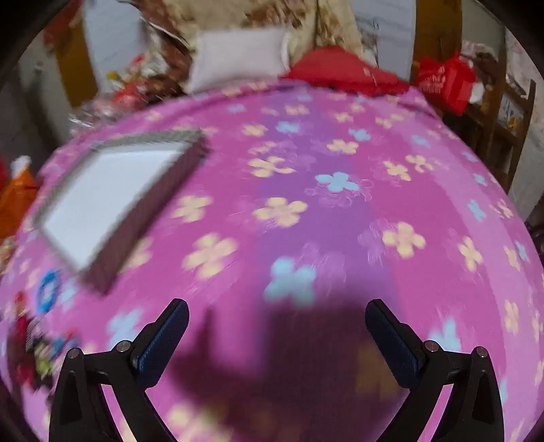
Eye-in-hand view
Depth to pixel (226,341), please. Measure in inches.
5.1in.
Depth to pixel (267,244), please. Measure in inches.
6.9in.
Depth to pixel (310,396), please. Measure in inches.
4.2in.
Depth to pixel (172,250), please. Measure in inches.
7.0in.
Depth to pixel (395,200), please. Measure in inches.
7.7in.
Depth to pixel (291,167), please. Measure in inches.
9.2in.
